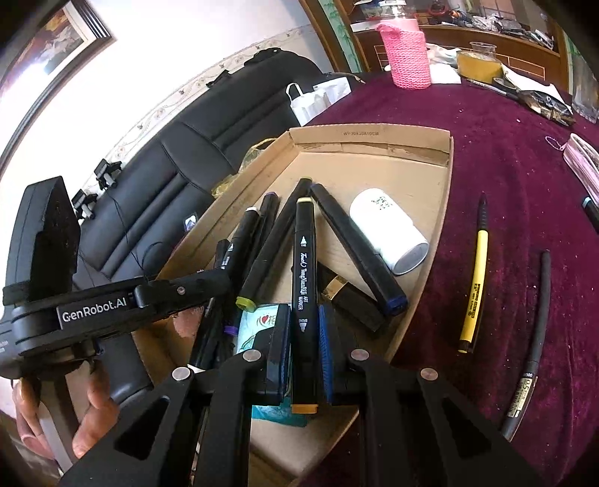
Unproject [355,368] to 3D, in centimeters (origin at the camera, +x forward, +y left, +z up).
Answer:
(7.4, -2.0, -4.1)

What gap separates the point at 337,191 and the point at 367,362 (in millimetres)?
175

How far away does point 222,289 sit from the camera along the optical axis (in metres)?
0.146

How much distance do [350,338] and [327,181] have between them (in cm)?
18.0

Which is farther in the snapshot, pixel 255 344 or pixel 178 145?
pixel 178 145

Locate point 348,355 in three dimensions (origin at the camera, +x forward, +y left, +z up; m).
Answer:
(0.079, -0.018, -0.038)

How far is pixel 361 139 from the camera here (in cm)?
22.2

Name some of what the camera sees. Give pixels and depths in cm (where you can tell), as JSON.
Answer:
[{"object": "orange-tan end cap", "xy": [304, 409], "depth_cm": 9.0}, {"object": "maroon tablecloth", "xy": [505, 150]}, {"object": "cardboard tray", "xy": [447, 186]}, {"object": "dark grey pen", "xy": [540, 331]}, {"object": "yellow pen", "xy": [475, 284], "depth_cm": 11.7}, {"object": "white cylindrical container", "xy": [388, 230], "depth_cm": 13.6}]

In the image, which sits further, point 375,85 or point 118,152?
point 118,152

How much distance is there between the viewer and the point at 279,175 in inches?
10.83

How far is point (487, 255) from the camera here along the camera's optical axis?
127 mm

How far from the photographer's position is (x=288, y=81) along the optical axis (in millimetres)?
1027

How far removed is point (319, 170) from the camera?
249 mm

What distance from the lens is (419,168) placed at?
193 millimetres

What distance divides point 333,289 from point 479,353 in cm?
10.4

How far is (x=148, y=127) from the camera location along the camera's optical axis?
0.877 metres

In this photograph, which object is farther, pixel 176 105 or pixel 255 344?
pixel 176 105

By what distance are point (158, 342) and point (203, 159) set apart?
0.940 meters
